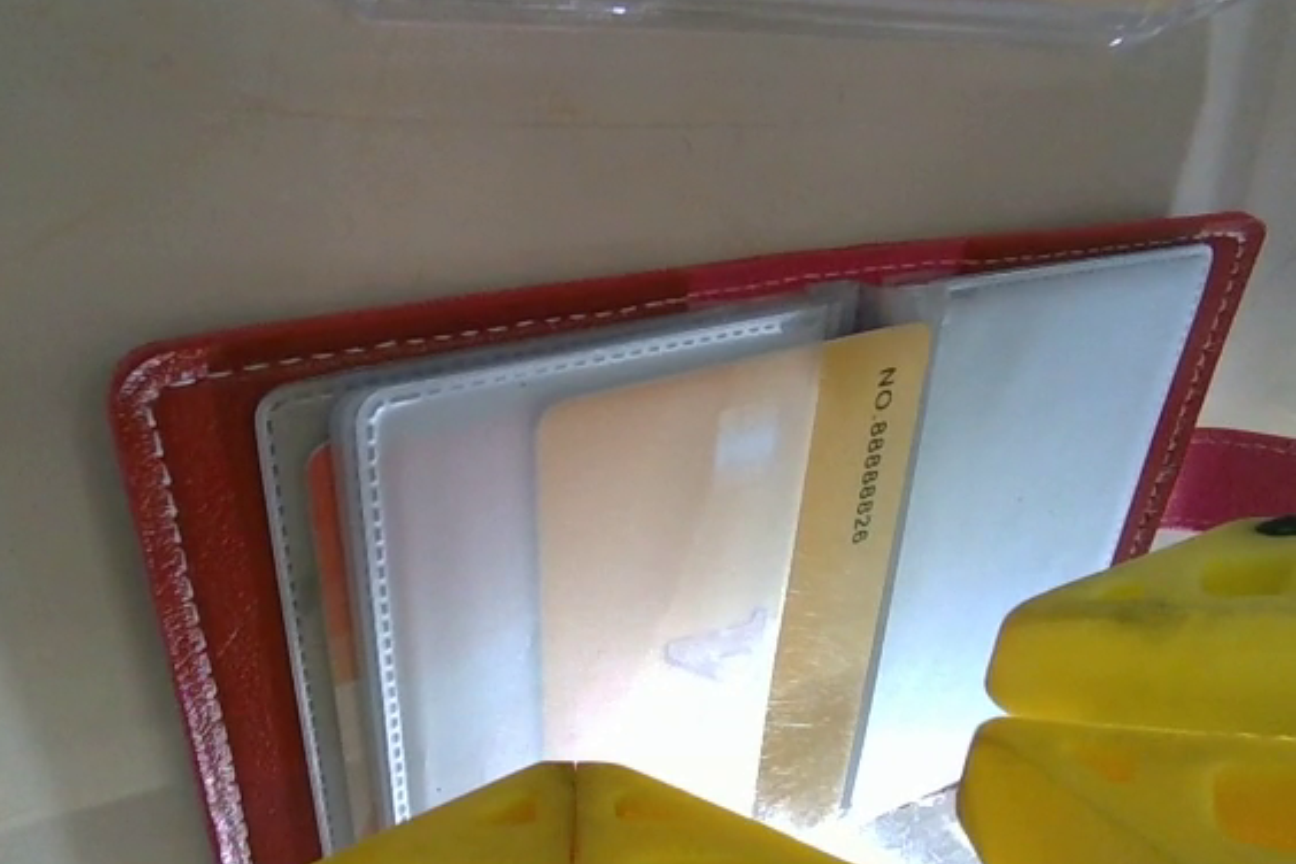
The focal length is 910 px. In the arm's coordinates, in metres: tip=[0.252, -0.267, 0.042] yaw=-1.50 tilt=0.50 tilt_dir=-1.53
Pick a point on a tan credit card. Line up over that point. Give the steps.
Tan credit card: pixel (669, 476)
Spot straight below the gripper: (524, 737)
Gap right in the image ≈ 0.018 m
Gap up in the image ≈ 0.029 m
Image right, in the arm's axes = (cos(yaw), sin(yaw)) = (cos(-1.50), sin(-1.50)) = (0.071, -0.997)
Image up, in the arm's axes = (-sin(yaw), cos(yaw)) = (0.997, 0.071)
Move = gap right × image right + gap up × image up = 0.018 × (0.071, -0.997) + 0.029 × (0.997, 0.071) = (0.030, -0.016) m
Goal = tip + move = (0.252, -0.267) + (0.030, -0.016) = (0.282, -0.283) m
Length of the move = √(0.030² + (-0.016)²) = 0.034 m
Lined up already (within 0.02 m)? 0.034 ≥ 0.02, so no
